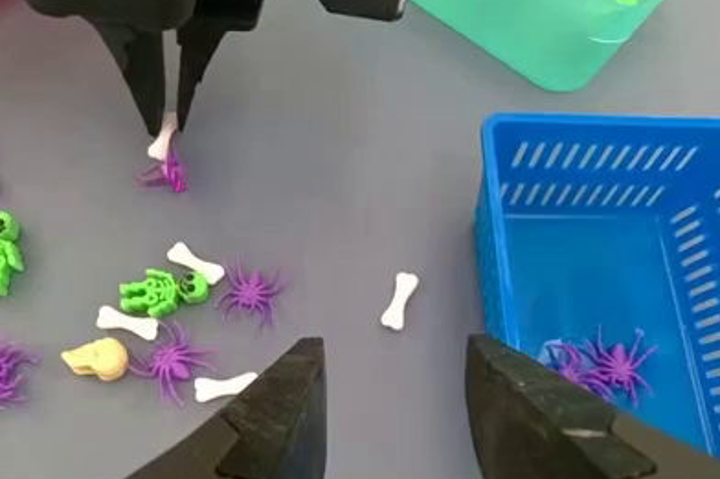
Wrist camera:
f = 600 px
Along the gripper's forward direction, how far do the fingertips have left to the blue tray seen at x=671, y=274? Give it in mm. -> 152
Is the blue tray seen at x=671, y=274 positioned to the left or right of the gripper in this frame? -> right
